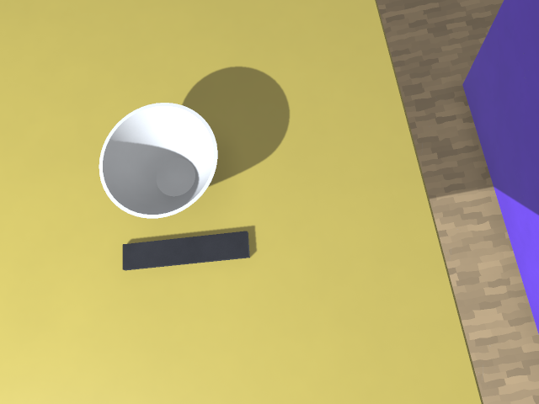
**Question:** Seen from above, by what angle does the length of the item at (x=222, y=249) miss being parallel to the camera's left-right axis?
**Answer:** about 5 deg

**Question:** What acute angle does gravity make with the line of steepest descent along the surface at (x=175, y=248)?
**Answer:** about 90 deg

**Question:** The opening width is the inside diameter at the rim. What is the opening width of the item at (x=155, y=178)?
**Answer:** about 102 mm

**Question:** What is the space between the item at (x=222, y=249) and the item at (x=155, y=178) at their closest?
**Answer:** about 31 mm

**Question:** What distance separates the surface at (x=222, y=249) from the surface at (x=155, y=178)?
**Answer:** about 101 mm

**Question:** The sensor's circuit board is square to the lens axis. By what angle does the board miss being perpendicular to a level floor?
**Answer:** about 73 deg

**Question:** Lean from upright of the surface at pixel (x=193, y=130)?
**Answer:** about 30 deg

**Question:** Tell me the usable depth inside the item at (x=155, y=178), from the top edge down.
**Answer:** about 52 mm

